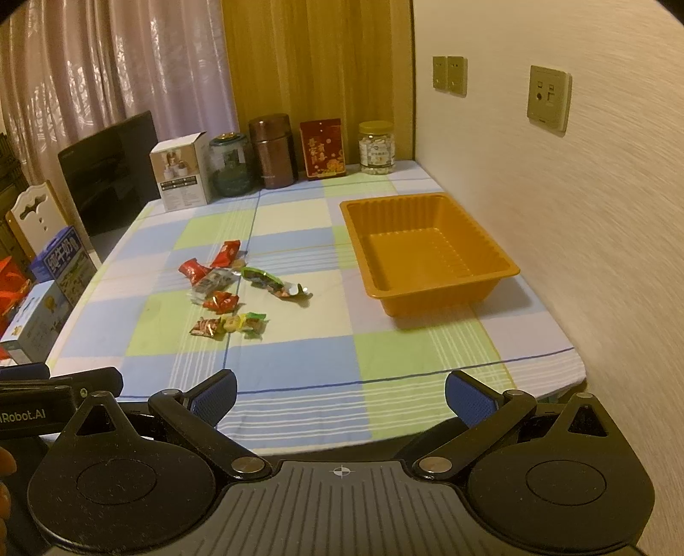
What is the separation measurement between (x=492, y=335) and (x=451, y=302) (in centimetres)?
7.2

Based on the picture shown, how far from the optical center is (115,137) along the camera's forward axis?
29.49 inches

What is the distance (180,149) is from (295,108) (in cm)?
32.5

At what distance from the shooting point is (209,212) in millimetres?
745

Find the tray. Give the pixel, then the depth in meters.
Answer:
[432, 295], 0.388 meters

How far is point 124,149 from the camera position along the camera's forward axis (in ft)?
2.577

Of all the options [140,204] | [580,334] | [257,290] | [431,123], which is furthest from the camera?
[140,204]

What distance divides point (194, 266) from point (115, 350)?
200 mm

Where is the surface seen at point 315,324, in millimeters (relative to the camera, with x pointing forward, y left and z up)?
(429, 32, -38)

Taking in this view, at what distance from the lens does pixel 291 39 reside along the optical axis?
630 mm

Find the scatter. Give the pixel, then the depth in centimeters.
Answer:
(227, 295), 47.7 centimeters

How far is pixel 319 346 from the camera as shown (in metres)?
0.400

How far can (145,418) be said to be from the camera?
7.3 centimetres

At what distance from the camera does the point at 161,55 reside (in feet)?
3.641

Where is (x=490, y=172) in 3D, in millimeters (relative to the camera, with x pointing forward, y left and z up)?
(512, -276, 228)

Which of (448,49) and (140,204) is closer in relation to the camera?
(448,49)

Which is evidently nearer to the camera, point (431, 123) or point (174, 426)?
point (174, 426)

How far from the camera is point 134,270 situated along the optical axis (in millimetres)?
576

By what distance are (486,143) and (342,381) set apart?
48.2cm
